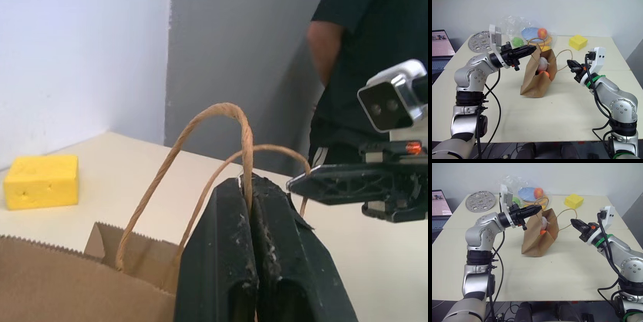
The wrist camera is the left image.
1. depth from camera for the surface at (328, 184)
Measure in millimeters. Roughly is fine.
210
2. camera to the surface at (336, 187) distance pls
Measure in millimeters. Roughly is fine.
211
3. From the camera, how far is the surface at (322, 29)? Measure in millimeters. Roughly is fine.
802
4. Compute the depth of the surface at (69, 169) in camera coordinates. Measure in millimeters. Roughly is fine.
484
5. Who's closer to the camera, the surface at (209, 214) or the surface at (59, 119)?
surface at (209, 214)
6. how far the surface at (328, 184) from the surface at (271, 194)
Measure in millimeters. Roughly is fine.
149
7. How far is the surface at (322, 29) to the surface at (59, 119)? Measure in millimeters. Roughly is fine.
691
